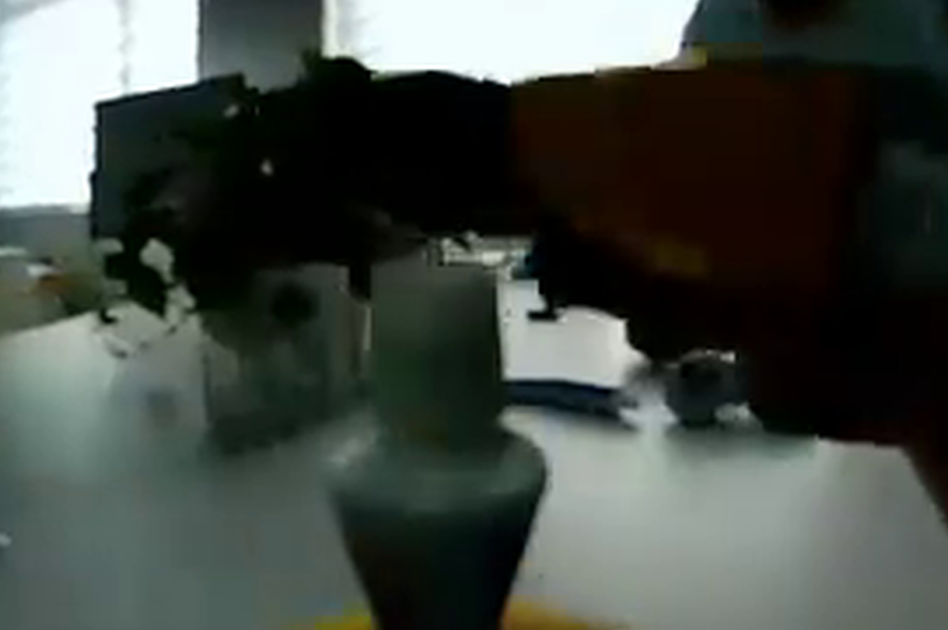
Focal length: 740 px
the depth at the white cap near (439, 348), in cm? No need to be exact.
Approx. 8 cm
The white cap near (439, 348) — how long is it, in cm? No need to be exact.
Approx. 2 cm
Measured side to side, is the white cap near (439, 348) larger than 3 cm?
No
